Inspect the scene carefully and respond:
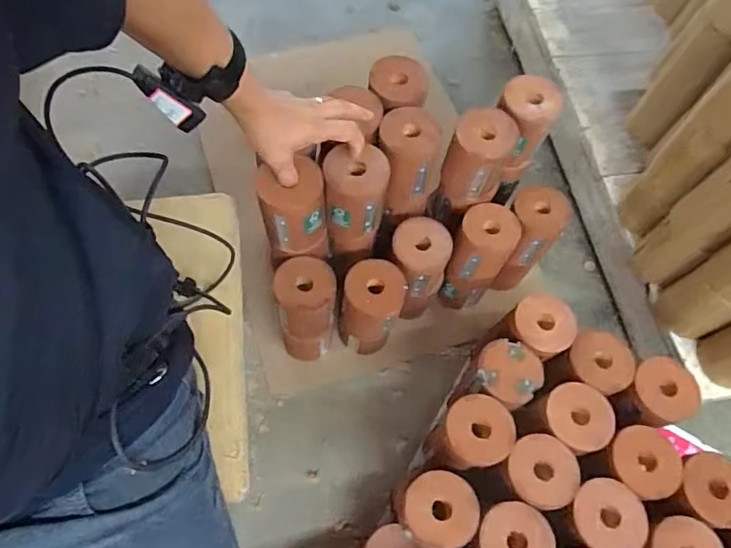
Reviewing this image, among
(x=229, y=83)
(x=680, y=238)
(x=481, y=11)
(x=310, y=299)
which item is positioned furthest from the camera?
(x=481, y=11)

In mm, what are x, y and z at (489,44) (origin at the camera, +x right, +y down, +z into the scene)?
(269, -502, 1183)

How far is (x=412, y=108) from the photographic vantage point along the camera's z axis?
680 mm

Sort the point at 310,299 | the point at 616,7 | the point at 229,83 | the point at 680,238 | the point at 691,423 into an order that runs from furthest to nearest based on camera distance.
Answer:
the point at 616,7, the point at 691,423, the point at 680,238, the point at 310,299, the point at 229,83

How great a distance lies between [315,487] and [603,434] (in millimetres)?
385

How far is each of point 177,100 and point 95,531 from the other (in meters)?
0.372

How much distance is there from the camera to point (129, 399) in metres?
0.406

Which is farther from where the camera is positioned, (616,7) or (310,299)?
(616,7)

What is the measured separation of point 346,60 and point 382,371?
2.202 ft

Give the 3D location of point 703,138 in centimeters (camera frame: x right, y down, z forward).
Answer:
(41.6, -16.7, 68.0)

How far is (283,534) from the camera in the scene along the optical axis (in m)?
0.728

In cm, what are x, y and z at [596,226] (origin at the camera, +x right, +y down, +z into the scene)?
(40.0, -8.2, 94.8)

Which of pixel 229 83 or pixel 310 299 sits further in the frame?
pixel 310 299

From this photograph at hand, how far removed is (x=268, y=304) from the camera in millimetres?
848

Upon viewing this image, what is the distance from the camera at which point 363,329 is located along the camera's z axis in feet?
2.293

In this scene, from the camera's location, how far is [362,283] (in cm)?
68.0

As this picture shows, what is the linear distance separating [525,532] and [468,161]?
0.424 meters

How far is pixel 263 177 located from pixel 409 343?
374mm

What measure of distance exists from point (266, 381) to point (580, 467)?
1.453ft

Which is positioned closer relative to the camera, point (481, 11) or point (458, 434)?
point (458, 434)

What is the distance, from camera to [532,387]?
0.644 metres

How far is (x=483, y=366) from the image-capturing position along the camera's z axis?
65.6 cm

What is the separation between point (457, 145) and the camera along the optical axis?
67.5 cm
